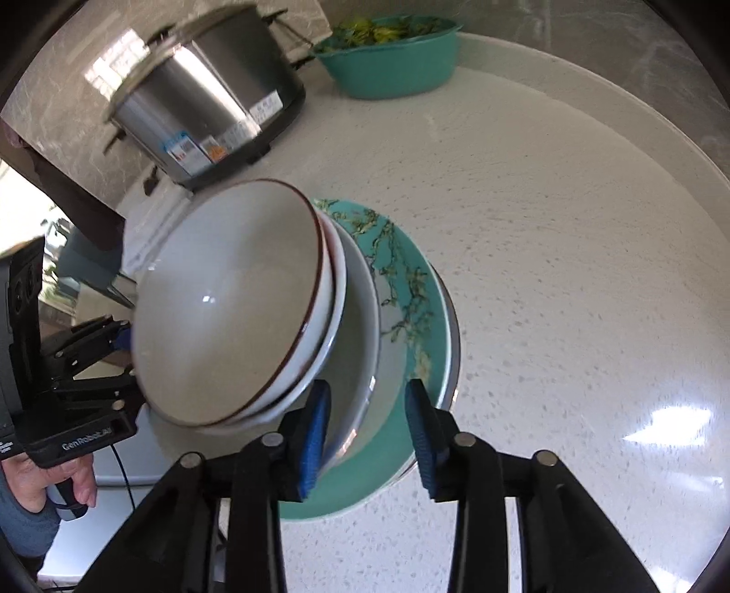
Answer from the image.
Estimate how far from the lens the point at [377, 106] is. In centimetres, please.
Around 27.3 centimetres.
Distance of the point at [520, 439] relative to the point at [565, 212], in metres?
Around 0.167 metres.
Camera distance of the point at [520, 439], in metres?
Around 0.133 metres.
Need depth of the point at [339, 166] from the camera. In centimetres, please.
Around 24.7 centimetres.
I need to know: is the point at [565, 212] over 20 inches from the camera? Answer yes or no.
No.
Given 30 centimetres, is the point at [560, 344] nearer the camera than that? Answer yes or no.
Yes.
